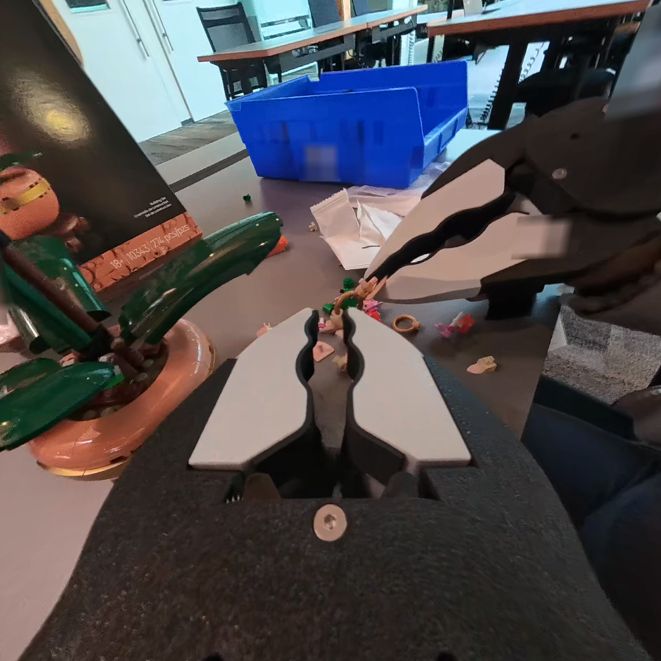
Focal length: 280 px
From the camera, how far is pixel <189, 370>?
That's 4.9 inches.
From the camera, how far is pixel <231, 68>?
That's 81.3 inches.
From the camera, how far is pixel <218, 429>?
That's 2.8 inches.
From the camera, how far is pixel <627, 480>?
That's 8.8 inches.
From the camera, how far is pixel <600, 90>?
That's 53.5 inches.
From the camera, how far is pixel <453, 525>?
That's 1.9 inches.
